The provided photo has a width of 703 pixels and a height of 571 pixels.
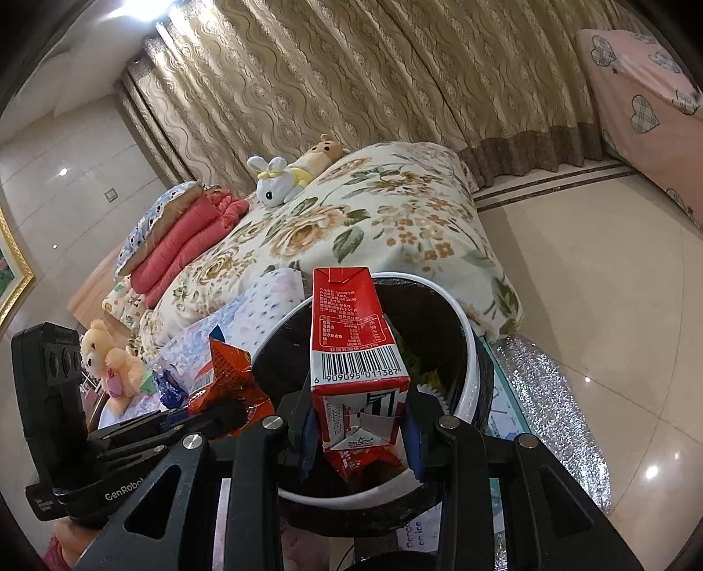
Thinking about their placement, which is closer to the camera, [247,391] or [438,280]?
[247,391]

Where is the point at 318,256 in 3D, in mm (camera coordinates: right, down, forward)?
(-66, -77, 456)

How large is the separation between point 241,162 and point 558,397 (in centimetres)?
182.2

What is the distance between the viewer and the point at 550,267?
0.739 meters

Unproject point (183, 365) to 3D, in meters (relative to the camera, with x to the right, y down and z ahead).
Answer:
(-0.325, 0.119, 0.420)

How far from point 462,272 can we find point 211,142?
5.682 feet

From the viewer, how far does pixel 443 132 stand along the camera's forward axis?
3.741 feet

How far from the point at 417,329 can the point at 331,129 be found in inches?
55.99

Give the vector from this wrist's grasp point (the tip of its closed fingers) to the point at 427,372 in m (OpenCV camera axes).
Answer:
(0.081, 0.046, 0.172)

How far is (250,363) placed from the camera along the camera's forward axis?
0.152 m

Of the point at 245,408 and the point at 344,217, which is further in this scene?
the point at 344,217

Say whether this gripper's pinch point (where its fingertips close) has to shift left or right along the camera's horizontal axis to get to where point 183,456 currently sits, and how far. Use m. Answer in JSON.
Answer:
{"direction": "left", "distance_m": 0.051}

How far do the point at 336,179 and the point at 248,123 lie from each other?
1138mm

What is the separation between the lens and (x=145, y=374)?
440 mm

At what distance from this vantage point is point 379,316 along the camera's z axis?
0.111m

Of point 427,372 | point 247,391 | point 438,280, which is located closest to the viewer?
point 247,391

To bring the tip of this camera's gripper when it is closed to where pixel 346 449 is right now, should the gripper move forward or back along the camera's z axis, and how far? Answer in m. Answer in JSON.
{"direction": "back", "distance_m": 0.025}

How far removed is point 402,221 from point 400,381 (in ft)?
1.221

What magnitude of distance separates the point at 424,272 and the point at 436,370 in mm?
163

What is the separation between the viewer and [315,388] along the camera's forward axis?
0.270 ft

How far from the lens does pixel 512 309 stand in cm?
40.6

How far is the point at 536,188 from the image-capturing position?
107.5cm

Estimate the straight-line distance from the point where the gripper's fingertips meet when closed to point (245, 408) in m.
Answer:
0.083

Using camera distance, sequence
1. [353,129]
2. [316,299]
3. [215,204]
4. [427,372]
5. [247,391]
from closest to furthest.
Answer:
[316,299] → [247,391] → [427,372] → [215,204] → [353,129]

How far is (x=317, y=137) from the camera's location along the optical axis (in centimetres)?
129.1

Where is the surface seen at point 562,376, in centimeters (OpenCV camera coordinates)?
(34.5, 12.6, 34.7)

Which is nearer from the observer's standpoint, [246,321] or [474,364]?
[474,364]
